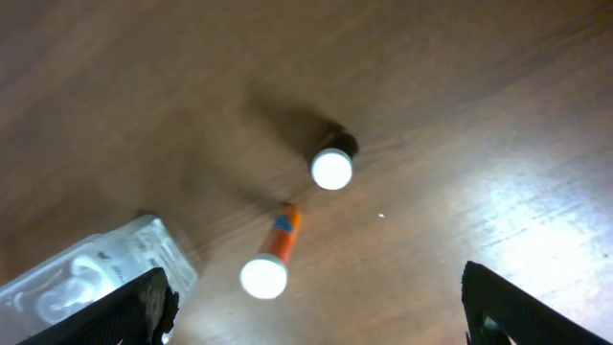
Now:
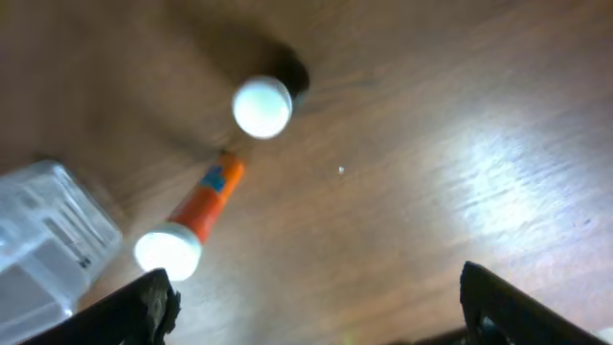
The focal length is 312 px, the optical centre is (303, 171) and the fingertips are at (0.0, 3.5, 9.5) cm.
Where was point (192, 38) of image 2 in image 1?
[265, 119]
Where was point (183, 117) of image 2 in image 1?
[255, 177]
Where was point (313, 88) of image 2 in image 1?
[360, 153]
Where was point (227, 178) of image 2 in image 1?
[293, 224]
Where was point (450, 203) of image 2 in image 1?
[477, 242]
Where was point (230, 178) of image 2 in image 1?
[294, 224]
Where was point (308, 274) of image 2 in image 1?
[356, 311]
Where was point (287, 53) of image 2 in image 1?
[337, 127]
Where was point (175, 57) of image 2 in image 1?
[251, 133]
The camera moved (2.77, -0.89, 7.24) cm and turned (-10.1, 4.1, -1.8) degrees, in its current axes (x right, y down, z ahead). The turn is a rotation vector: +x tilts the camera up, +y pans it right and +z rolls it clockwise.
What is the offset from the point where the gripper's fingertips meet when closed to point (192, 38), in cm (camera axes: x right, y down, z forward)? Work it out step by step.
Same point in image 1: (265, 119)
Lens distortion: small
Without the rotation = (265, 119) rotated by (10.1, -4.1, 1.8) degrees = (242, 58)
Parallax in x = 242 − 192 = 50 px
Pixels from centre = 242 − 303 = -61 px
Depth = (focal length × move right − pixels from centre × move ahead) ÷ parallax = (312 × 2.77 − (-61) × 7.24) ÷ 50 = (864.24 − (-441.64)) ÷ 50 = 1305.88 ÷ 50 = 26.1 cm
Right of the camera = (x − centre x) × depth ÷ focal length = (192 − 303) × 26.1 ÷ 312 = -9.3 cm
Down from the camera = (y − centre y) × depth ÷ focal length = (38 − 171) × 26.1 ÷ 312 = -11.1 cm
Offset = (right, down, depth) − fingertips = (-9.3, -11.1, 26.1) − (0.0, 3.5, 9.5) = (-9.3, -14.6, 16.6) cm
Would closing now pinch that exact spot? no
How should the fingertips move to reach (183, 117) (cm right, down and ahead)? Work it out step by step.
Same point in image 1: (255, 177)
Lens distortion: small
Without the rotation = (255, 177) rotated by (10.1, -4.1, 1.8) degrees = (232, 119)
Parallax in x = 232 − 183 = 49 px
Pixels from centre = 232 − 303 = -71 px
Depth = (focal length × move right − pixels from centre × move ahead) ÷ parallax = (312 × 2.77 − (-71) × 7.24) ÷ 49 = (864.24 − (-514.04)) ÷ 49 = 1378.28 ÷ 49 = 28.1 cm
Right of the camera = (x − centre x) × depth ÷ focal length = (183 − 303) × 28.1 ÷ 312 = -10.8 cm
Down from the camera = (y − centre y) × depth ÷ focal length = (117 − 171) × 28.1 ÷ 312 = -4.9 cm
Offset = (right, down, depth) − fingertips = (-10.8, -4.9, 28.1) − (0.0, 3.5, 9.5) = (-10.8, -8.4, 18.6) cm
Would closing now pinch that exact spot? no
